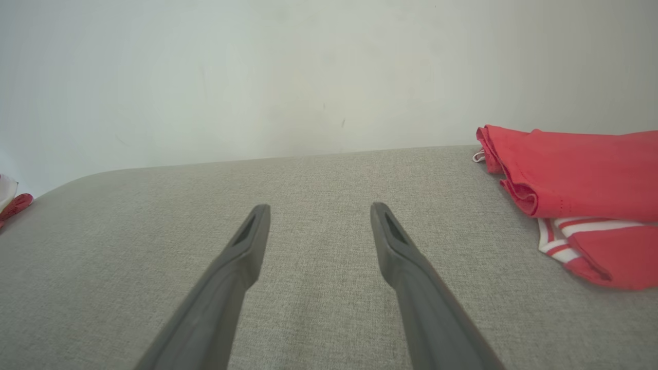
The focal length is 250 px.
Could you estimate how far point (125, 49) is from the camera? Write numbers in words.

forty-nine centimetres

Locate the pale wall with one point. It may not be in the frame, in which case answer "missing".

(308, 77)

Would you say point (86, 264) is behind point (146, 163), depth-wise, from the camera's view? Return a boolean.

false

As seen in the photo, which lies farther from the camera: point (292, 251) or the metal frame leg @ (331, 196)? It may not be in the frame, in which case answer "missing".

missing

